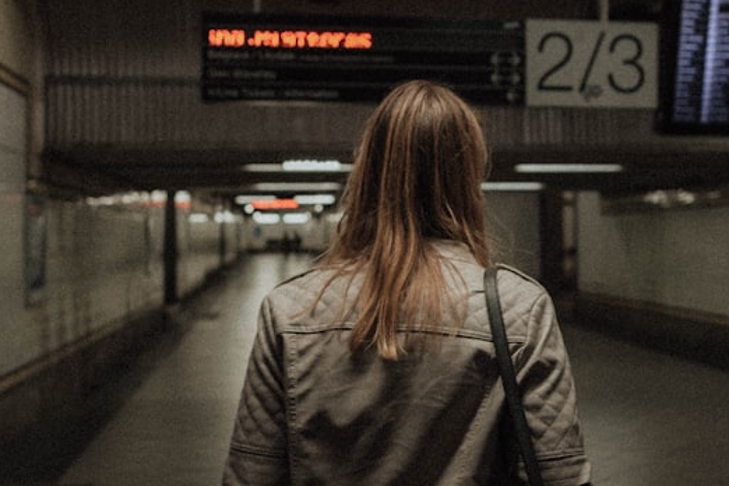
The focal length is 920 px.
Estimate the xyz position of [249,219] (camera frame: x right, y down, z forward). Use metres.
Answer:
(-6.95, -1.43, 56.28)

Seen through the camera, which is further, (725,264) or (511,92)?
(725,264)

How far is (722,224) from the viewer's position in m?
13.1

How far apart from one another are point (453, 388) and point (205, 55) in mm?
5240

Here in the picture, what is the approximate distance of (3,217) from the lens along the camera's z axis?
772 centimetres

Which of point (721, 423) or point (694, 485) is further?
point (721, 423)

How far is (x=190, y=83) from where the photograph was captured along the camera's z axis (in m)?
8.74

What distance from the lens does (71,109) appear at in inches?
343

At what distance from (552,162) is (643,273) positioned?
20.3 ft

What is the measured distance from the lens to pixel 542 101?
21.2ft

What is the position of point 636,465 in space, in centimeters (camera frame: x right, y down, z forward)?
(214, 175, 715)

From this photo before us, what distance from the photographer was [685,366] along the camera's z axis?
12.7 meters

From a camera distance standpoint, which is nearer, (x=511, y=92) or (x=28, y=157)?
(x=511, y=92)

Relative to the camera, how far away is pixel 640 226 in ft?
53.7

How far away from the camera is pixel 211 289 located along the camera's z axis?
97.8ft

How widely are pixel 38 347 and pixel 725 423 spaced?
6.57 m

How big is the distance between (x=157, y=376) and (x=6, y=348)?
438cm

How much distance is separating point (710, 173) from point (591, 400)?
4.23 m

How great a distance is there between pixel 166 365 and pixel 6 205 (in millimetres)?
5749

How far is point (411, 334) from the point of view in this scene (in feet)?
4.76

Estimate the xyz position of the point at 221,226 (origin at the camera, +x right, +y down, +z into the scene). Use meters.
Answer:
(-5.73, -0.67, 37.33)

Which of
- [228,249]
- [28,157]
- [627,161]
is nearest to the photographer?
[28,157]

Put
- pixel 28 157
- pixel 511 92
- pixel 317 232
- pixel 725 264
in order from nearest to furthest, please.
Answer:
pixel 511 92 → pixel 28 157 → pixel 725 264 → pixel 317 232
